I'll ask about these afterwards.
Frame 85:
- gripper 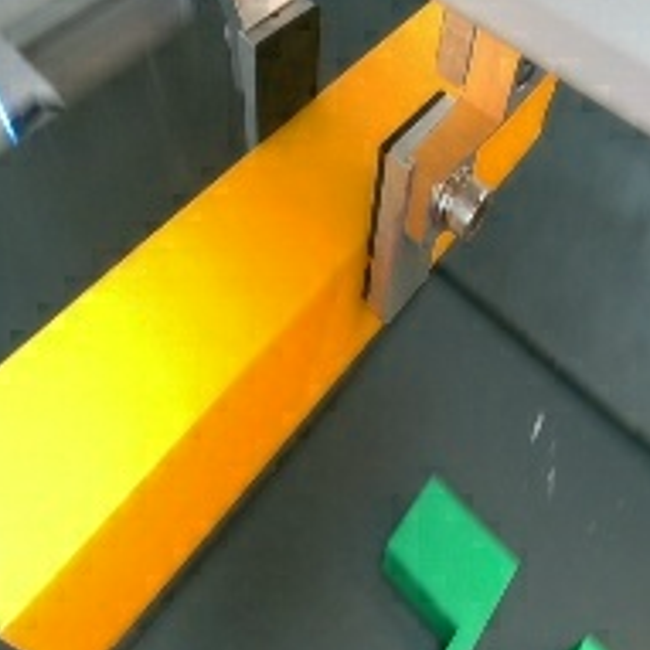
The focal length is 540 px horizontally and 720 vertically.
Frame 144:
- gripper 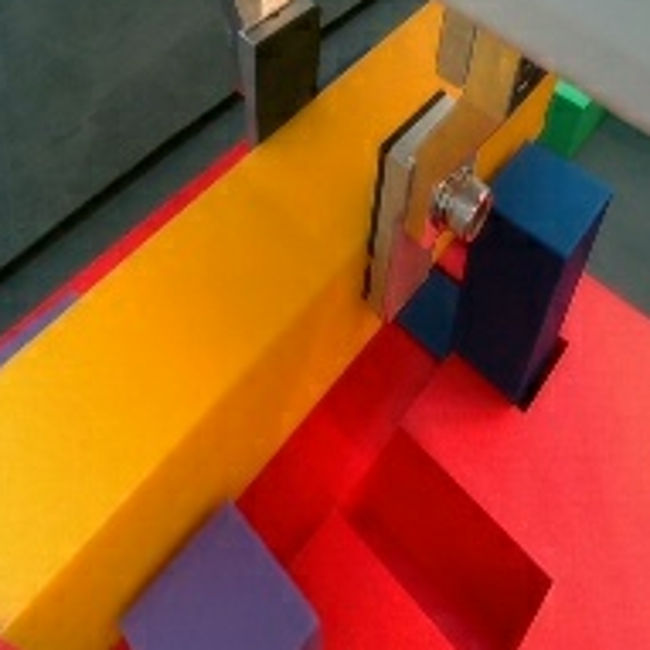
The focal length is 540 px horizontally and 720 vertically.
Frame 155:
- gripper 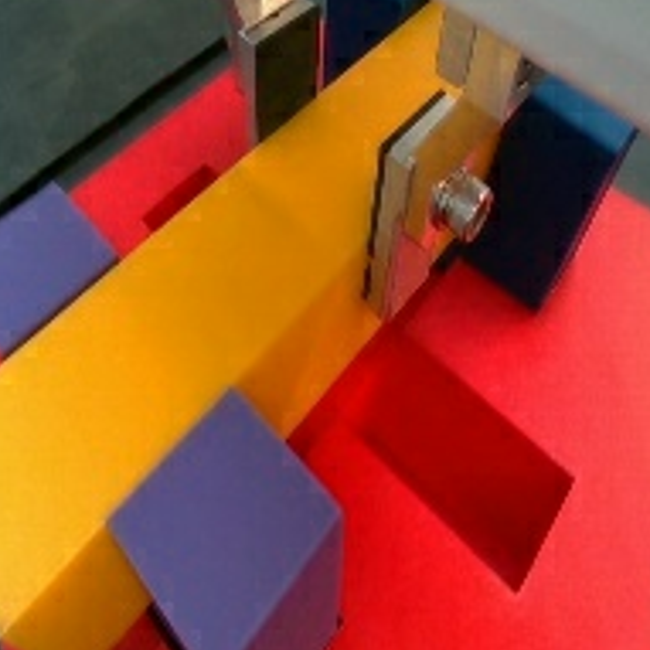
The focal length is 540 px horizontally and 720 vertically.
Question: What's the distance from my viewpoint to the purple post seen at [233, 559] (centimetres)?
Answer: That's 8.7 cm.

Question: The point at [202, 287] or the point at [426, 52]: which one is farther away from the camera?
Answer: It's the point at [426, 52].

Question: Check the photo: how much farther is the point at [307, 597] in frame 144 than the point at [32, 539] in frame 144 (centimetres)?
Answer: Depth difference is 7.6 cm.

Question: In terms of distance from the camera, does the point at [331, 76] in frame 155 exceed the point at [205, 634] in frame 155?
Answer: Yes

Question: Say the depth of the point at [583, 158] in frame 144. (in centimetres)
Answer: It's 35.3 cm away.

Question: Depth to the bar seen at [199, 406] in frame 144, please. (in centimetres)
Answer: The camera is 10.2 cm from the bar seen at [199, 406] in frame 144.

